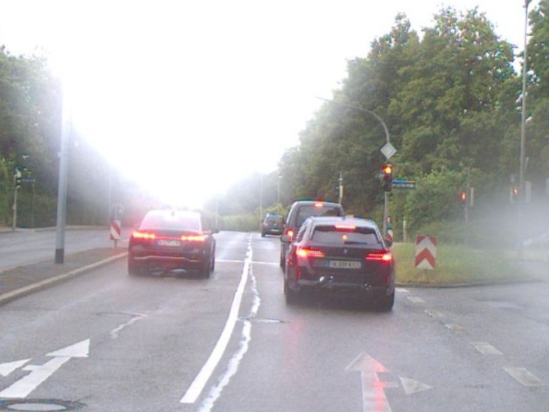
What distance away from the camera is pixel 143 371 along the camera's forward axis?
43.6ft

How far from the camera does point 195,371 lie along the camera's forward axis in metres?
13.2

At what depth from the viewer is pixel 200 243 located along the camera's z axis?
29.6m

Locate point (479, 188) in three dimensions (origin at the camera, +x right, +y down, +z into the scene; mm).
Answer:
(11461, -910, 73216)

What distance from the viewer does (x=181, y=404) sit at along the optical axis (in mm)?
11061

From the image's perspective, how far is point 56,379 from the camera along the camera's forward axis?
12289mm

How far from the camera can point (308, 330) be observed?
18.3 metres

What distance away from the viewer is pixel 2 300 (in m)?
20.7

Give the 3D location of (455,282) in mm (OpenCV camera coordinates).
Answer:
(4245, 1716, 30699)

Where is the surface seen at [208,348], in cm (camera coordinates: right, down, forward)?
(-76, 159, 1547)

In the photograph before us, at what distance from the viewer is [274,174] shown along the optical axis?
73.1 feet

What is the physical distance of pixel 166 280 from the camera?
29.1 metres
